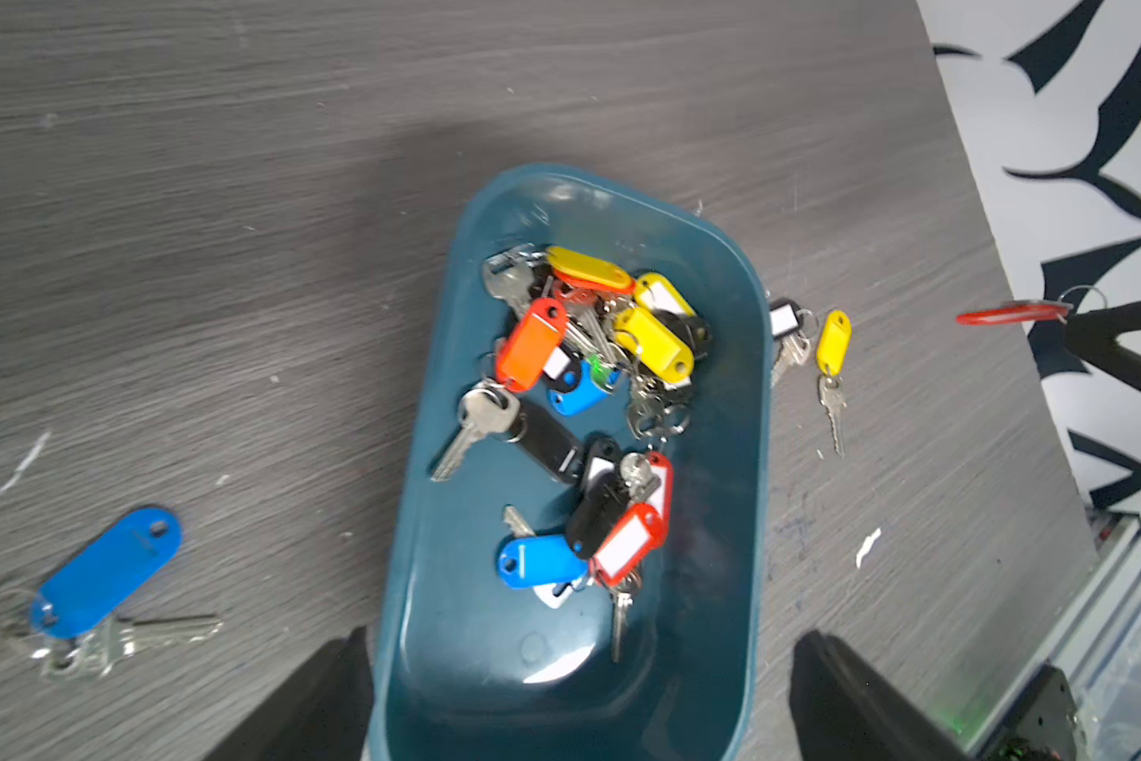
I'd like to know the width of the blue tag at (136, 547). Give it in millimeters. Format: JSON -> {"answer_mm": 23}
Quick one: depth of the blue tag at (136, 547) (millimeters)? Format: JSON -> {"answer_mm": 202}
